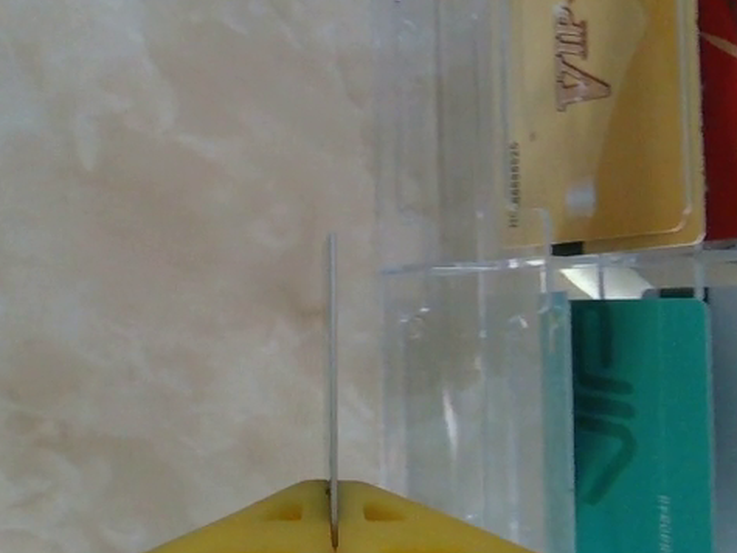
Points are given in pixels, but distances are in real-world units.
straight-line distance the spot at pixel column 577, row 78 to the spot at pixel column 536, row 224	39mm
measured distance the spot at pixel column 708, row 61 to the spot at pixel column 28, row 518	219mm
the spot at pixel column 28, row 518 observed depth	172mm
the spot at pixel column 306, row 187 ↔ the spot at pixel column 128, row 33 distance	73mm
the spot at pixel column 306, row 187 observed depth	196mm
